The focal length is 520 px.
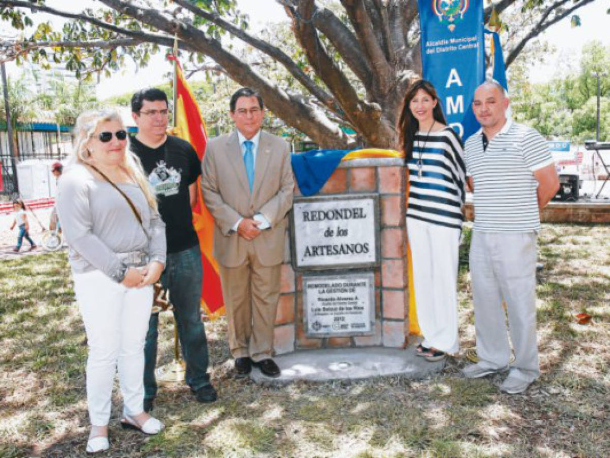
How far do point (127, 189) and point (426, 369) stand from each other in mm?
2488

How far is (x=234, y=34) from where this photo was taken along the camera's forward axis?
7.13 m

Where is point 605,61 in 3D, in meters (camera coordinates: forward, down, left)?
(45.69, -14.62, -26.24)

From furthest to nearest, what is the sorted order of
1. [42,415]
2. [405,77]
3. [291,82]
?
1. [291,82]
2. [405,77]
3. [42,415]

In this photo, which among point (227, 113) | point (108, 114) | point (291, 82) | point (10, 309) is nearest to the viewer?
point (108, 114)

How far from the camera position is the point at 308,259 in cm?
424

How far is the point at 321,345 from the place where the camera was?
14.4ft

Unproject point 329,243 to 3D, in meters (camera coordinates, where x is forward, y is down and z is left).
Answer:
(4.23, 0.12, -0.20)

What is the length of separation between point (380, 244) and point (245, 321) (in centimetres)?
123

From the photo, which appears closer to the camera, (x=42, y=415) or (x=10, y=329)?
(x=42, y=415)

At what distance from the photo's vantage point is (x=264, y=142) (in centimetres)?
382

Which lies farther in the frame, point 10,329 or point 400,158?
point 10,329

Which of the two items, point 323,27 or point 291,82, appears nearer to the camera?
point 323,27

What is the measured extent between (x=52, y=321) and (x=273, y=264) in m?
3.29

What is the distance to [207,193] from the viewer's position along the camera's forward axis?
3.74 m

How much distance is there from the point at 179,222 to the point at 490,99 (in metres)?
2.21

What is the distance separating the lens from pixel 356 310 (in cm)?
429

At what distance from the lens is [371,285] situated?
14.0ft

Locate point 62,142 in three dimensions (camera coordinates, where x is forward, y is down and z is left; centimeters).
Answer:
(3803, -627, 1761)

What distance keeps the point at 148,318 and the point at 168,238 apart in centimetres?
56

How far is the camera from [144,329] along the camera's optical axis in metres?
3.05

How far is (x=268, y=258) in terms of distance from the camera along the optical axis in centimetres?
379

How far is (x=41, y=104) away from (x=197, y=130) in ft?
112
